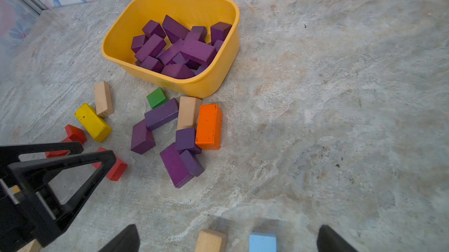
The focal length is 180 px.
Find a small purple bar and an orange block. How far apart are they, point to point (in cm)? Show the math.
Small purple bar: pixel (143, 141), depth ≈ 31.1 cm
Orange block: pixel (210, 113), depth ≈ 29.0 cm
Difference in the image plane ≈ 12.3 cm
Depth difference = 31.1 - 29.0 = 2.1 cm
Distance = √(difference in the image plane² + depth difference²) = √(12.3² + 2.1²) = 12.5 cm
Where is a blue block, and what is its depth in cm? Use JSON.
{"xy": [262, 242], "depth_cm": 21.7}
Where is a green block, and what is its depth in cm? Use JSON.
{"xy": [156, 98], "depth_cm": 34.9}
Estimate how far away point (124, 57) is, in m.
0.37
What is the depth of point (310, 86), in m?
0.30
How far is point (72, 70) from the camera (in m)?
0.47
